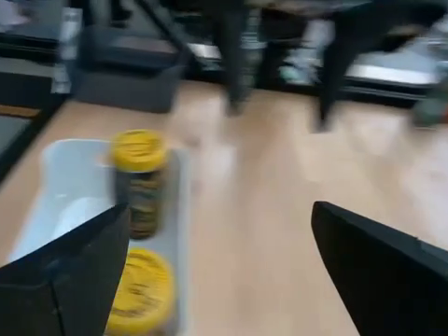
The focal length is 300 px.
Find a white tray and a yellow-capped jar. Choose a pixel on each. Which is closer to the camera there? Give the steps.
White tray: pixel (74, 197), depth: about 34.5 cm
Yellow-capped jar: pixel (138, 150), depth: about 25.5 cm
Depths: 25.5 < 34.5
Answer: yellow-capped jar
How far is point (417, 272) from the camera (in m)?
0.06
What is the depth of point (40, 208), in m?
0.29
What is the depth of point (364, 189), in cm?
40.5
